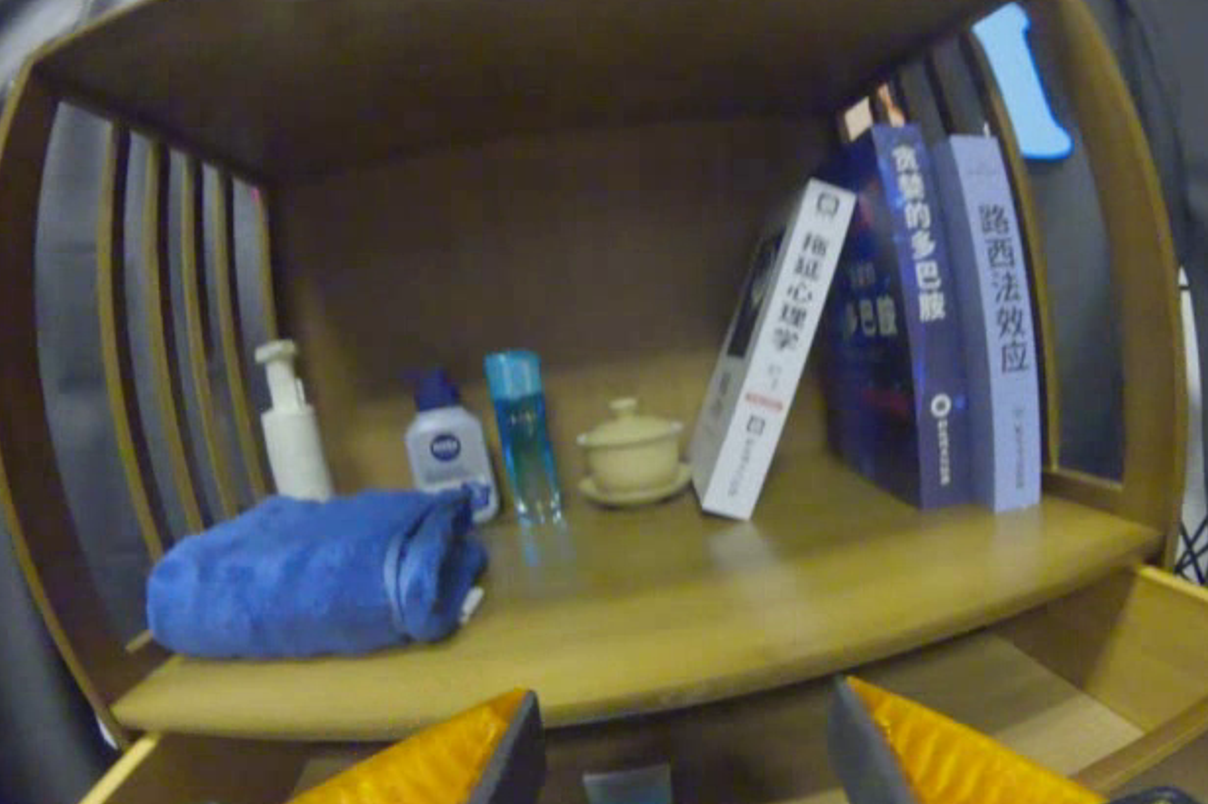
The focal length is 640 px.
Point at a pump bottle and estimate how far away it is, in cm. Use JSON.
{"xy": [291, 426], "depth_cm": 40.9}
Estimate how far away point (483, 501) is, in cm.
48.7
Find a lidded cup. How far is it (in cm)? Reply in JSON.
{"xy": [632, 453], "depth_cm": 46.1}
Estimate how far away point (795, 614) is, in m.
0.269
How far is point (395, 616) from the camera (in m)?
0.256
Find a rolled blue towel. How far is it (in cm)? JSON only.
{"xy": [314, 573], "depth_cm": 25.2}
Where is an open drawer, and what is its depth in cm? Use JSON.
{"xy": [1181, 661], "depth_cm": 23.2}
